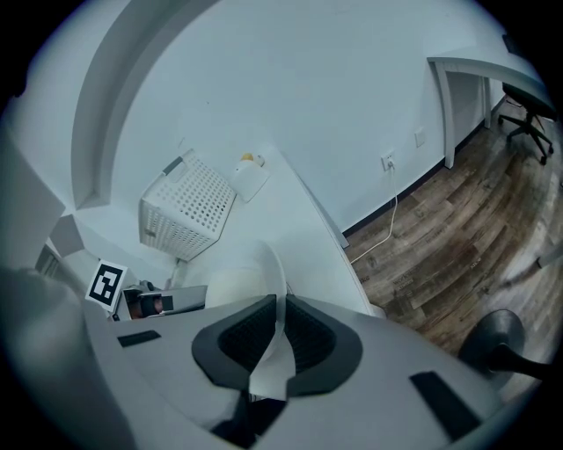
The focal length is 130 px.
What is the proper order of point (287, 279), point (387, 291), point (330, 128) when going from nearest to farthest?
point (287, 279) → point (330, 128) → point (387, 291)

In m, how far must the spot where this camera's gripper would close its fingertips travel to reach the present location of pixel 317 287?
0.036

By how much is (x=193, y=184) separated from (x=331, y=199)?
57.8 centimetres

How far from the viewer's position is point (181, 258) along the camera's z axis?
17.85 inches

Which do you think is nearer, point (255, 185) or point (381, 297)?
point (255, 185)

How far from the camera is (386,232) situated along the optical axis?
685 mm

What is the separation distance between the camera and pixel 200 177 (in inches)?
13.26

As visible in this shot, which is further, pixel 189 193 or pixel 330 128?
pixel 330 128

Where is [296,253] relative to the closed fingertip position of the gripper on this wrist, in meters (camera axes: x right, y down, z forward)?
(0.022, -0.024, 0.036)

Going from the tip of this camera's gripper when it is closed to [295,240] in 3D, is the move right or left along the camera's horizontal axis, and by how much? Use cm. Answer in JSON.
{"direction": "right", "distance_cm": 2.1}

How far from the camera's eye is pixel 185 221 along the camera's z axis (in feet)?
0.888

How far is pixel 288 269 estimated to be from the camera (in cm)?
13.8

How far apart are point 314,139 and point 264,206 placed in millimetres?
376

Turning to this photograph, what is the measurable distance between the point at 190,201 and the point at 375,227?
0.937 meters

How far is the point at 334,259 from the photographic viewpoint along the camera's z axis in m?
0.111

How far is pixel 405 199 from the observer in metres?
0.672

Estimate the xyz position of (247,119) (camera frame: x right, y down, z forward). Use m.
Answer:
(-0.119, -0.363, 0.364)

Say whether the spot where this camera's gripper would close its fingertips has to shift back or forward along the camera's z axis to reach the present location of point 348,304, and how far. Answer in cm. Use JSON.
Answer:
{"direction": "back", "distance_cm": 2.3}

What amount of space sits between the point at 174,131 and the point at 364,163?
788 mm

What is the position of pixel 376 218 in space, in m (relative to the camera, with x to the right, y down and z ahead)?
(0.605, -0.058, 0.761)

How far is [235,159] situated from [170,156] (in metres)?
0.268

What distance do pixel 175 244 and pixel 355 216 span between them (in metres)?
0.875

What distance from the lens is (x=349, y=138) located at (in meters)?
0.441

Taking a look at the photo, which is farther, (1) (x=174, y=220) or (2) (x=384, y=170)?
(2) (x=384, y=170)

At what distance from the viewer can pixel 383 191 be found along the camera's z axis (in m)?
0.638

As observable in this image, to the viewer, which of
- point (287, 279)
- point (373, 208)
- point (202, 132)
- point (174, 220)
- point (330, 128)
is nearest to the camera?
point (287, 279)

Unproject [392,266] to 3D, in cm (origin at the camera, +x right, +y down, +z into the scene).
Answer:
(59.3, 21.4, 58.2)
